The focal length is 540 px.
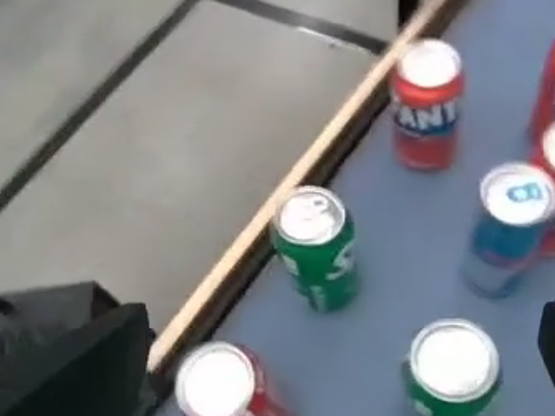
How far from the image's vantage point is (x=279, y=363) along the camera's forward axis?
0.487 metres

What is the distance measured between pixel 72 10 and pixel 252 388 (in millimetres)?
2291

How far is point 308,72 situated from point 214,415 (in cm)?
157.6

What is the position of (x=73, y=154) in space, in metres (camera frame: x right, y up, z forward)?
(-0.690, 0.178, 1.850)

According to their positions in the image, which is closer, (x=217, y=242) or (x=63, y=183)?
(x=217, y=242)

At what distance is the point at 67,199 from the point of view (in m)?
1.754

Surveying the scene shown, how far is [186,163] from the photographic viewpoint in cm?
172.5

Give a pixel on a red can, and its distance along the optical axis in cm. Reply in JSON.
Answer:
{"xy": [222, 391], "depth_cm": 36.6}

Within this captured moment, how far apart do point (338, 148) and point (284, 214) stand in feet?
0.584

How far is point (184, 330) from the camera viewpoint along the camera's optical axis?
1.661 feet

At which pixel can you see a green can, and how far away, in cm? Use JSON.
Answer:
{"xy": [317, 246], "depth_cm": 40.9}

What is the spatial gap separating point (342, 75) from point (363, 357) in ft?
4.677

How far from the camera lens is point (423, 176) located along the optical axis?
1.830 feet

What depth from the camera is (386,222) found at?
53.9cm

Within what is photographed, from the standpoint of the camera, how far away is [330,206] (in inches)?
16.57

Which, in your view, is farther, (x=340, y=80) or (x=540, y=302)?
(x=340, y=80)

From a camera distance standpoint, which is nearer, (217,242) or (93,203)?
(217,242)

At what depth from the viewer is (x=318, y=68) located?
1811 millimetres

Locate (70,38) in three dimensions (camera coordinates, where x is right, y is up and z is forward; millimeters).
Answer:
(-822, 670, 2185)
